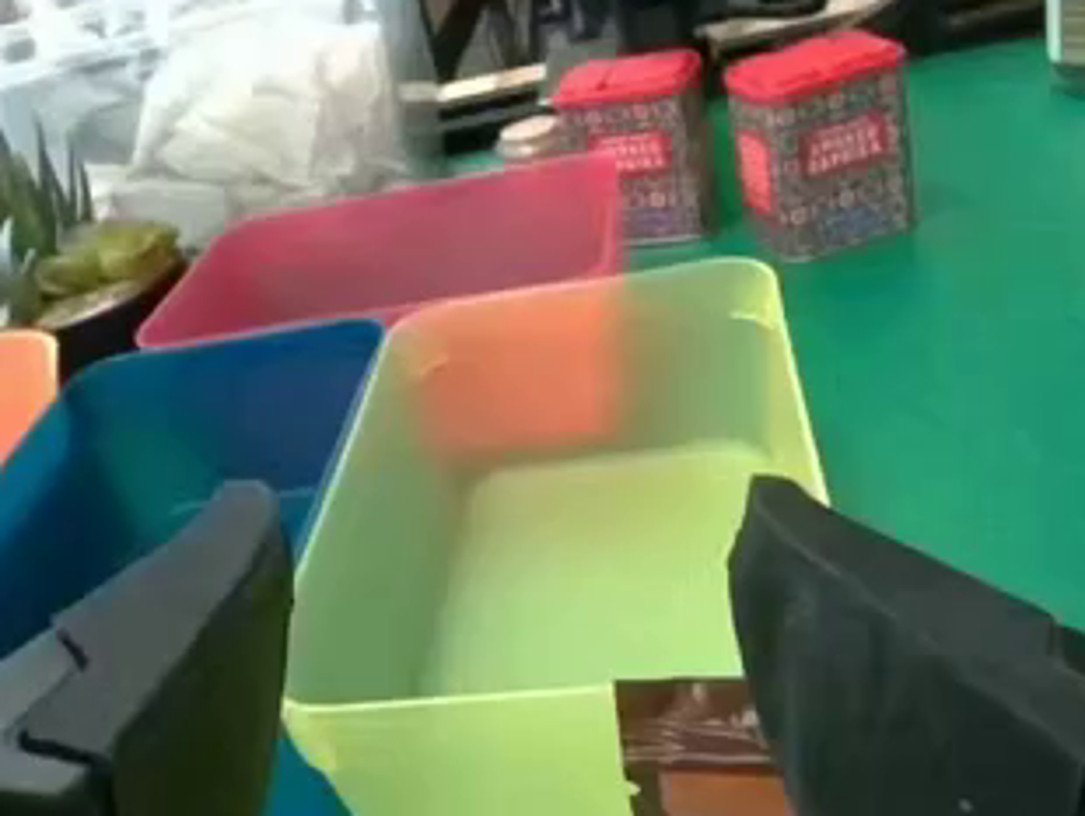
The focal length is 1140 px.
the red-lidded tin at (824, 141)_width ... 8 cm
